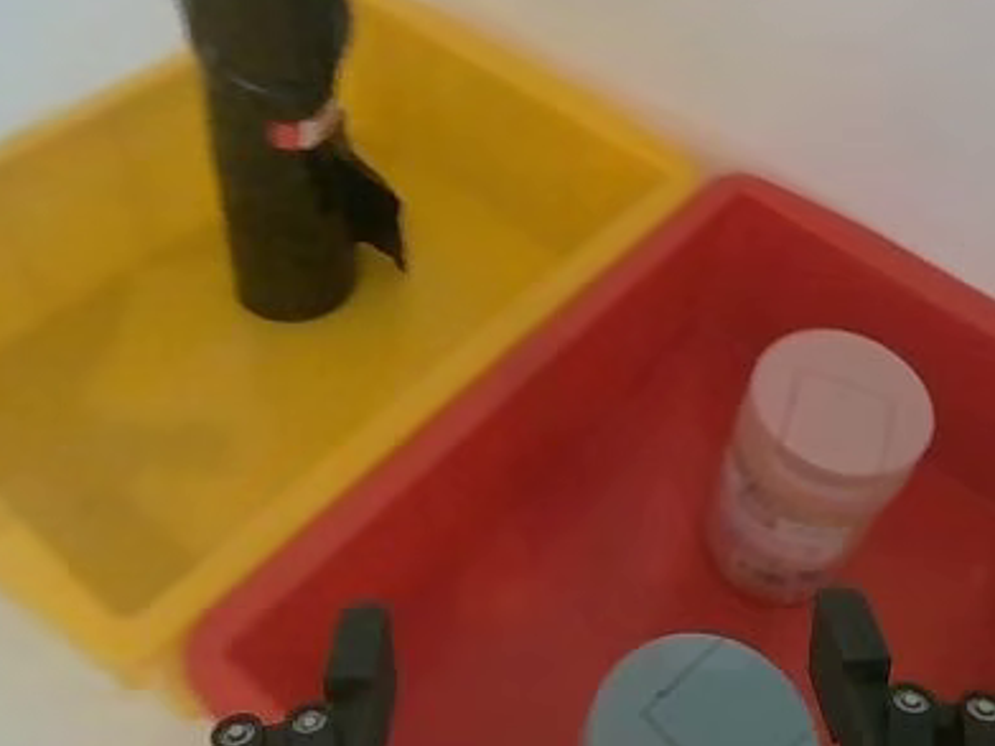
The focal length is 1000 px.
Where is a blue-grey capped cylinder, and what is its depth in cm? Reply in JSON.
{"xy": [706, 734], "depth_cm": 20.7}
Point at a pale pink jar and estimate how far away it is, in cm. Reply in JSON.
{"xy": [825, 457], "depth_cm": 25.7}
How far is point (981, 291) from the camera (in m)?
0.316
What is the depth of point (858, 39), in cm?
29.5
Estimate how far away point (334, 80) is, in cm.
29.6
